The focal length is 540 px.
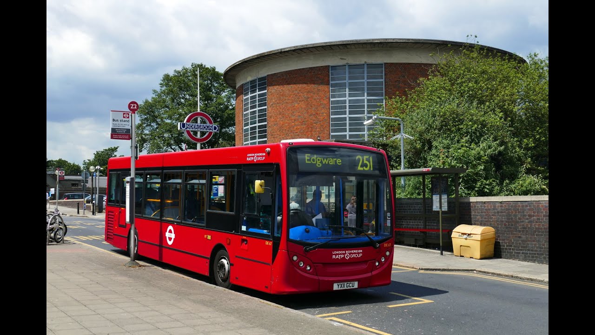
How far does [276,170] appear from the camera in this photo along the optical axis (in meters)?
9.25

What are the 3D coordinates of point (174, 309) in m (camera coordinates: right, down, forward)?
(-1.80, 2.07, 7.83)

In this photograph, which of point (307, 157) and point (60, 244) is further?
point (60, 244)

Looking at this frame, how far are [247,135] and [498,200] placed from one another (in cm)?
2633

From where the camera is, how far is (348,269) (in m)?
9.34

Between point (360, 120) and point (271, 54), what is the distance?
25.3 ft

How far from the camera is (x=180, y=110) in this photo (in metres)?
58.5

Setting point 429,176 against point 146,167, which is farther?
point 429,176

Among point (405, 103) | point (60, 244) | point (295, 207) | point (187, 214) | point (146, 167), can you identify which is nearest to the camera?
point (295, 207)

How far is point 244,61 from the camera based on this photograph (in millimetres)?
38594

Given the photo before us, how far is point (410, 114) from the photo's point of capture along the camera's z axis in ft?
87.0

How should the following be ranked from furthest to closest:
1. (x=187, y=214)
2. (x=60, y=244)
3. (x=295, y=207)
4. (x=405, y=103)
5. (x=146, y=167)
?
(x=405, y=103) > (x=60, y=244) > (x=146, y=167) > (x=187, y=214) > (x=295, y=207)

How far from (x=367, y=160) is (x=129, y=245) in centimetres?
817

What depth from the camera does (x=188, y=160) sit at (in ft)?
40.5

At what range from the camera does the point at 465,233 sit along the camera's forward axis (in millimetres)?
16484

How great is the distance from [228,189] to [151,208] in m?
4.18

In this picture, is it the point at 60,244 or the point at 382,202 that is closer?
the point at 382,202

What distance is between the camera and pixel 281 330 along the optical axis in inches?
268

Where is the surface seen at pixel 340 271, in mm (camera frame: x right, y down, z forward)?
(742, 1793, 9242)

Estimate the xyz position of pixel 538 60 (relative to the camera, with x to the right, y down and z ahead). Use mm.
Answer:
(14469, -6417, 32219)

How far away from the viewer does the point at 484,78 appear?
2820cm

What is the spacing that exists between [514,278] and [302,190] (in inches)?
268

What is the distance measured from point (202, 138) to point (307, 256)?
1155 centimetres
